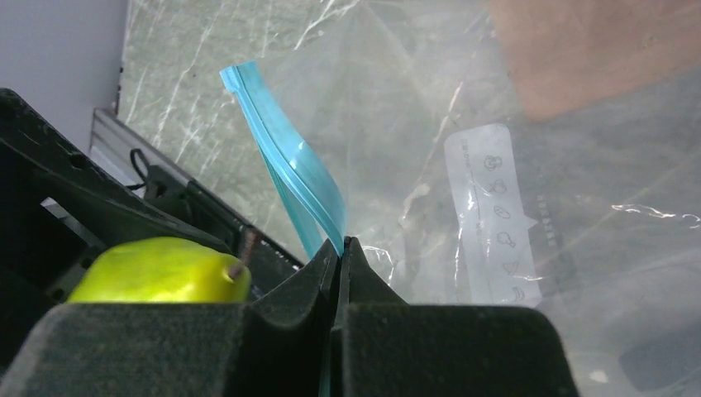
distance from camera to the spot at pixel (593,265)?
about 9.2 inches

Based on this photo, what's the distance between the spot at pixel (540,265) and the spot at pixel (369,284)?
about 8.1 inches

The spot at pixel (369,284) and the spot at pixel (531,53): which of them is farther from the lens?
the spot at pixel (531,53)

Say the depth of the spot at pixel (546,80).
about 8.9 inches

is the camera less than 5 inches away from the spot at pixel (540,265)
no

